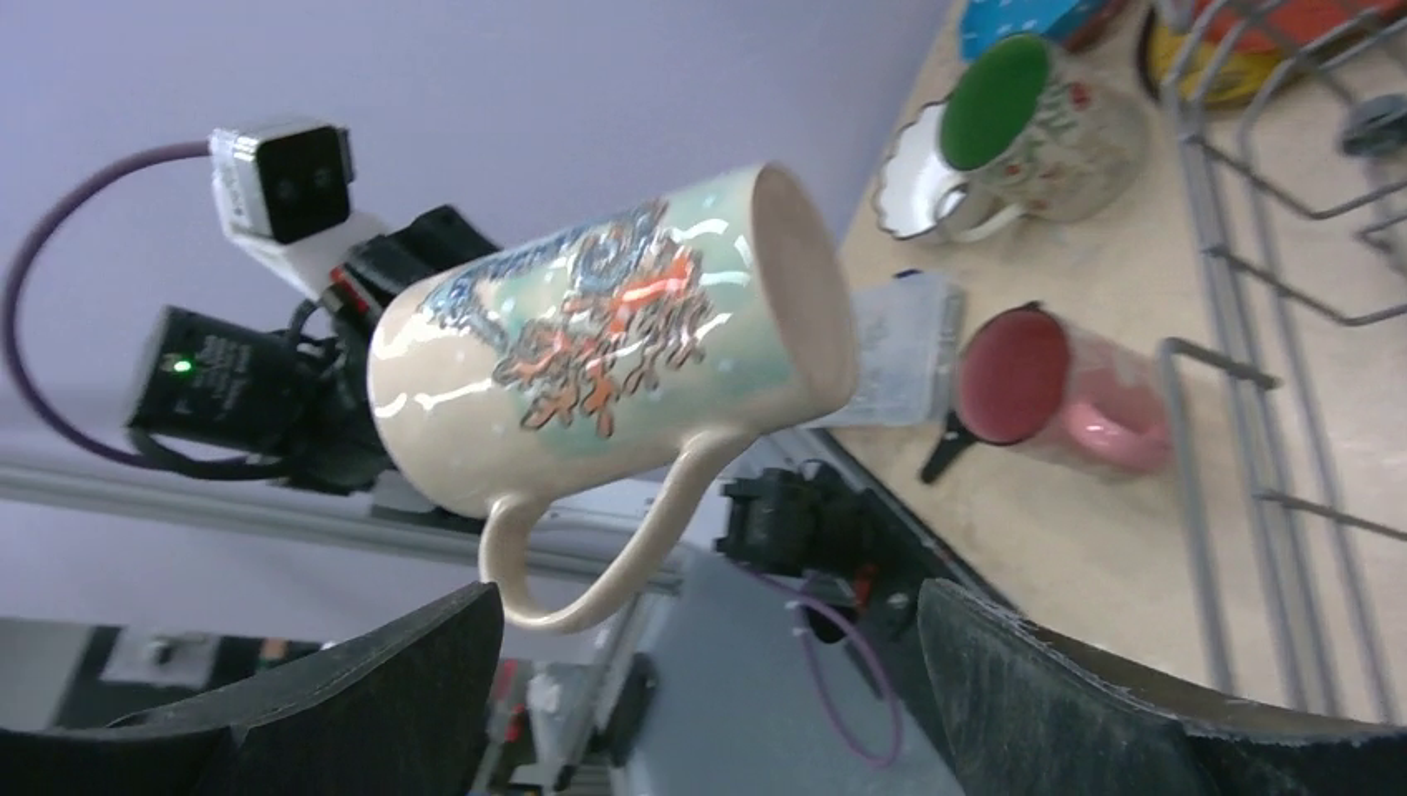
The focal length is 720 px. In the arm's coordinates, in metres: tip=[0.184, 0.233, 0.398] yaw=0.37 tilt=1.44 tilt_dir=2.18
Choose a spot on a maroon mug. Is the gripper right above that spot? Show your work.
Maroon mug: at (1062, 390)
Going straight down, the gripper lands: right of the image
Error right in the image ≈ -0.069 m
Error up in the image ≈ 0.175 m
Image right, in the arm's axes = (cos(yaw), sin(yaw)) = (cos(0.37), sin(0.37)) = (0.932, 0.362)
Image up, in the arm's axes = (-sin(yaw), cos(yaw)) = (-0.362, 0.932)
Move = error right · image right + error up · image up = -0.069 · (0.932, 0.362) + 0.175 · (-0.362, 0.932) = (-0.128, 0.138) m
Goal = tip + move = (0.184, 0.233) + (-0.128, 0.138) = (0.056, 0.371) m
Distance to move = √((-0.128)² + 0.138²) = 0.188 m
Lined up (within 0.02 m)? 0.188 ≥ 0.02, so no
